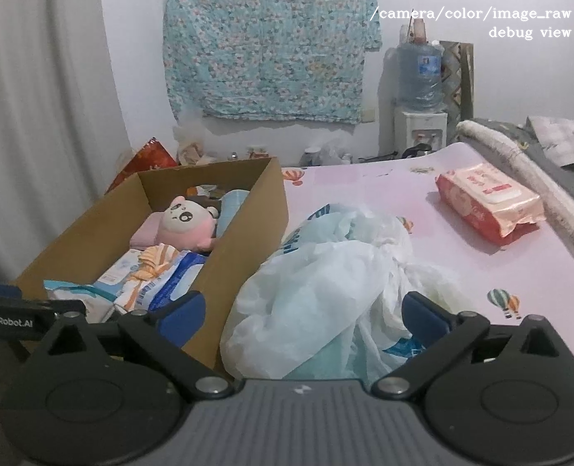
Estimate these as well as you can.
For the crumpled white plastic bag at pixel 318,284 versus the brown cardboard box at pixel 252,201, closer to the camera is the crumpled white plastic bag.
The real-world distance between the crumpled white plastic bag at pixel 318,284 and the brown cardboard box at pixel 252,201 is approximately 16 centimetres.
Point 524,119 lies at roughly 162 centimetres from the camera.
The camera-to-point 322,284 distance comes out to 22 centimetres.
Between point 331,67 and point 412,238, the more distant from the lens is point 331,67.
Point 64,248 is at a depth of 37 centimetres.
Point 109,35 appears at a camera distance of 116 centimetres.
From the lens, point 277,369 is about 20 centimetres away.
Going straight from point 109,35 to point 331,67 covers 131 centimetres.
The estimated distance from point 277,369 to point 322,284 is 7 centimetres.
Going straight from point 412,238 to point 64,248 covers 52 centimetres.
